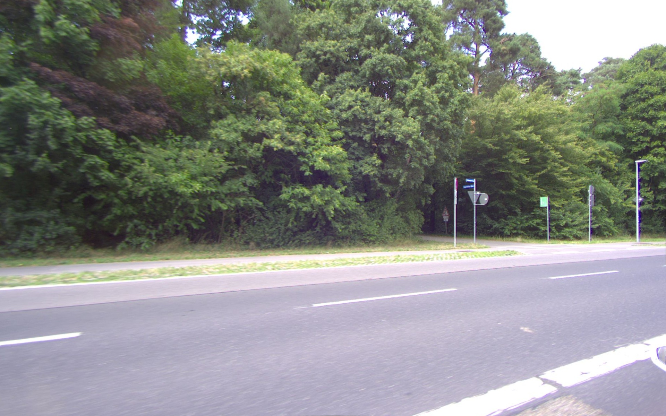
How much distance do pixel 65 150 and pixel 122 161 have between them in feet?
4.77

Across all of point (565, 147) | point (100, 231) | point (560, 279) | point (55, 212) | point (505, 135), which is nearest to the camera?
point (560, 279)

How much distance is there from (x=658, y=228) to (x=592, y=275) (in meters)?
32.4

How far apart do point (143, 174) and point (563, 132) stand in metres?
28.5

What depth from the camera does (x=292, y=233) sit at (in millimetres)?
15045

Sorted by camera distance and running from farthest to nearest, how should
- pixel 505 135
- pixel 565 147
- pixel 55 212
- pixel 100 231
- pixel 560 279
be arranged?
pixel 565 147 → pixel 505 135 → pixel 100 231 → pixel 55 212 → pixel 560 279

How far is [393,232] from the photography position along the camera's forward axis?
58.7ft

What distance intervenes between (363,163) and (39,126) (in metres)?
11.5

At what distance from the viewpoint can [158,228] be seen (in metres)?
12.4

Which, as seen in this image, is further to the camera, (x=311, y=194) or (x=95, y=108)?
(x=311, y=194)

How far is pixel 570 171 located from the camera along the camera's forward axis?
2608cm

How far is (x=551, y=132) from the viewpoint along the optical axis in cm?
2408

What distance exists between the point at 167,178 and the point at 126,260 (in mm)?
2710

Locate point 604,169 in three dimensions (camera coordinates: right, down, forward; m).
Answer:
(21.77, -3.19, 27.60)

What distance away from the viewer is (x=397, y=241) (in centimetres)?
1768

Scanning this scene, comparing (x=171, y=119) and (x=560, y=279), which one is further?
(x=171, y=119)

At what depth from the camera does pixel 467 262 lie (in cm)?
981

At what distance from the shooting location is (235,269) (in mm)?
7996

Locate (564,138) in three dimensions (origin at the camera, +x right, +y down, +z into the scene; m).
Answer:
(16.78, -5.10, 25.01)

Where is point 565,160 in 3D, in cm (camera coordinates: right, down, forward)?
(1866, -391, 2767)

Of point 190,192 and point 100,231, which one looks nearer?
point 190,192

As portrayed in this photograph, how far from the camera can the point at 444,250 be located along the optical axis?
13.1 m

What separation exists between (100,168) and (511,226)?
24.7 metres
